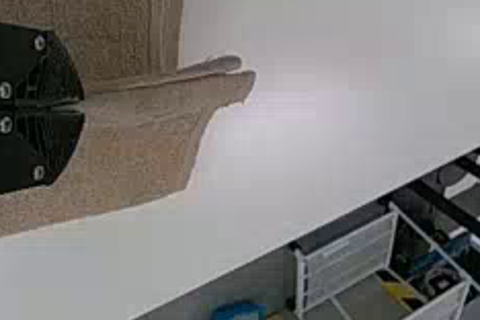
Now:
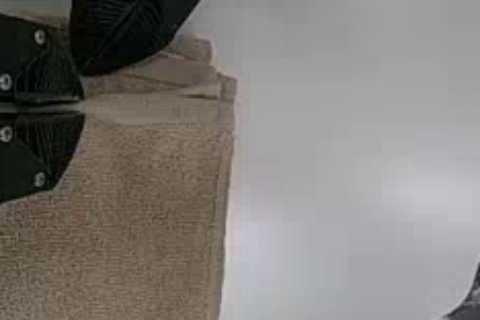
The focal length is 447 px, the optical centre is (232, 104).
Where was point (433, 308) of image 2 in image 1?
[475, 135]
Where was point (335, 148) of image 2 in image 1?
out of view
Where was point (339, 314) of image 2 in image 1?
[362, 146]
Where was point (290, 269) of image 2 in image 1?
[297, 105]
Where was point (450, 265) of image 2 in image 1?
out of view
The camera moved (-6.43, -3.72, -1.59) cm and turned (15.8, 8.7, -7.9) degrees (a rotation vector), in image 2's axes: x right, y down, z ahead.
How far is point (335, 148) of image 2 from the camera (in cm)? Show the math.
Match in image 1: out of view, so can't triangulate
Depth ≈ 39.9 cm
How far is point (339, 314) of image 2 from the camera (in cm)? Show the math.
Match in image 1: (362, 146)
Lens distortion: small
Corrected for the turn = (362, 146) rotated by (-15.8, -8.7, 7.9) degrees = (281, 287)
Parallax in x = 281 - 339 = -58 px
Pixels from centre = 281 - 232 = 49 px
Depth = (focal length · move right - pixels from centre · move ahead) / parallax = (447 · (-6.43) - 49 · (-1.59)) / (-58) = (-2874.21 - (-77.91)) / (-58) = -2796.3 / (-58) = 48.2 cm
